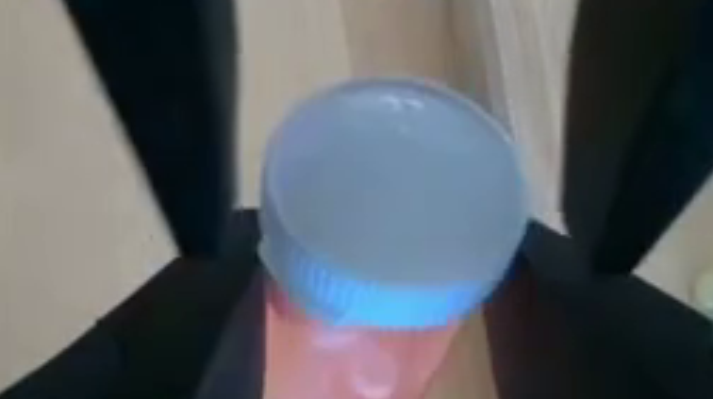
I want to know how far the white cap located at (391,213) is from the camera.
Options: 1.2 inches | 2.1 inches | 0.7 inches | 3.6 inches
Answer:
3.6 inches
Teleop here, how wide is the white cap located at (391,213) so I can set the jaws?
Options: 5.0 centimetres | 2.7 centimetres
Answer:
2.7 centimetres
